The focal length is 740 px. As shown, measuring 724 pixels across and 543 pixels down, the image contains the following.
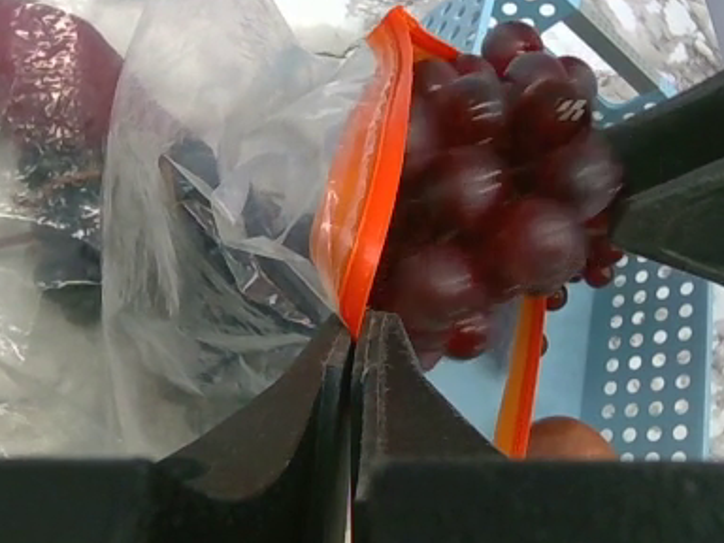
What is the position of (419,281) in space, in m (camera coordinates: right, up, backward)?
(0.013, -0.002, -0.160)

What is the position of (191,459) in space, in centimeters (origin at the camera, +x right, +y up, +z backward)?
(-1.8, -1.9, -7.8)

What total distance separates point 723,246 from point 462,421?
121 mm

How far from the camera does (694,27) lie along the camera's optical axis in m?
0.690

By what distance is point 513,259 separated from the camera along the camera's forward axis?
0.536 ft

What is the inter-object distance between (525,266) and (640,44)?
0.532 meters

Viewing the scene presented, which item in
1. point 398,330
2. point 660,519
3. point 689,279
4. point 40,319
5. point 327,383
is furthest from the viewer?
point 689,279

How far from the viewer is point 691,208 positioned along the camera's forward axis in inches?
6.93

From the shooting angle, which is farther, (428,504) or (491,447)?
(491,447)

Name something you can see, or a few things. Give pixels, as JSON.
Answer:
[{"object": "zip-top bag", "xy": [163, 21]}]

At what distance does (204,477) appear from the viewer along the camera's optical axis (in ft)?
0.233

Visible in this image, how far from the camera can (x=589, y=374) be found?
465mm

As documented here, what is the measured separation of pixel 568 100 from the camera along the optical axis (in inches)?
6.74

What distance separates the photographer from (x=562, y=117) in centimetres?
17.1

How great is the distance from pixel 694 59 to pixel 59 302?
0.618m

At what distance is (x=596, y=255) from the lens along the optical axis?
0.185m

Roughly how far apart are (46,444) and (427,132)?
0.191 m

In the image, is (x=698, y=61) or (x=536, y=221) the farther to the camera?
(x=698, y=61)
